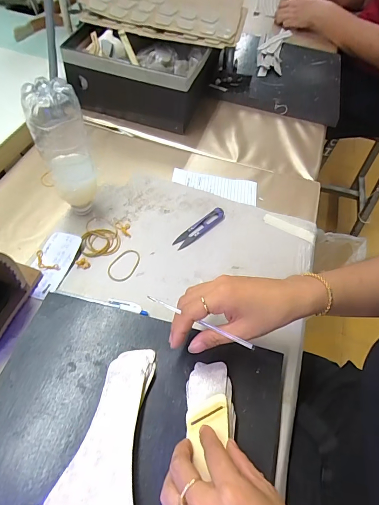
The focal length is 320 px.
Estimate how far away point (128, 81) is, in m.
0.596
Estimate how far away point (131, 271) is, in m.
0.469
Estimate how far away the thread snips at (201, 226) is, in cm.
51.3
